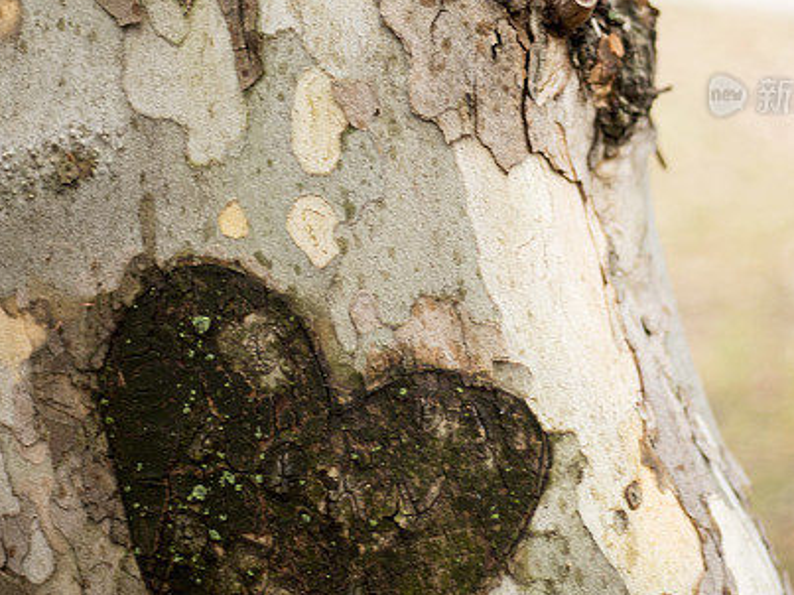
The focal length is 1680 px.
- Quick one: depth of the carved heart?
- 26.0 in
